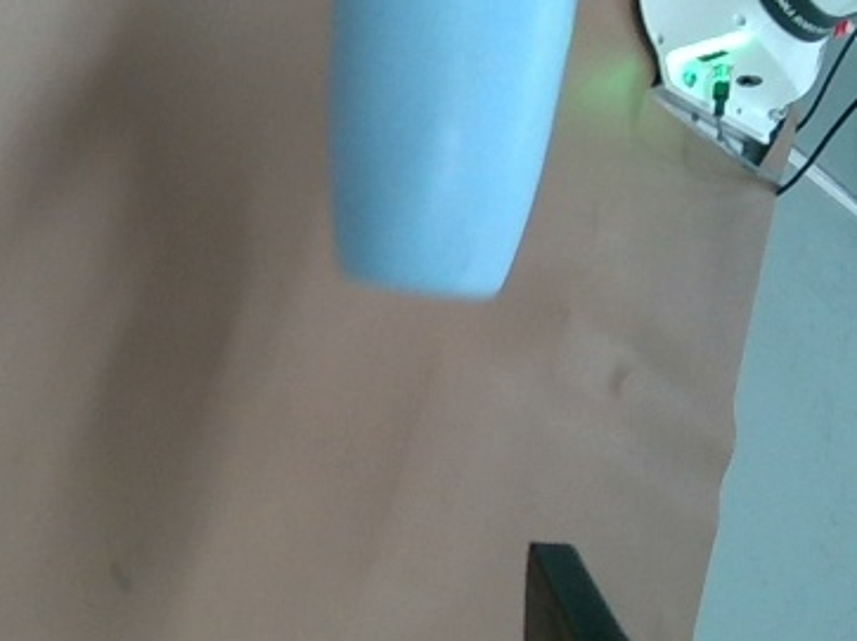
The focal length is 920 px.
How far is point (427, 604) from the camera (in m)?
0.660
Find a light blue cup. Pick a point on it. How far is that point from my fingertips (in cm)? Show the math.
Where the fingertips would meet: pixel (255, 598), depth ≈ 16.4 cm
Light blue cup: pixel (455, 10), depth ≈ 29.2 cm
Ahead = object depth - fingertip depth = 29.2 - 16.4 = 12.8 cm
Right of the fingertips ≈ 5.6 cm
Down from the fingertips ≈ -13.9 cm
Distance = √(ahead² + right² + down²) = √(12.8² + 5.6² + (-13.9)²) = 19.7 cm
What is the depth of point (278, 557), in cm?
60.5
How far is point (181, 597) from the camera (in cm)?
56.9
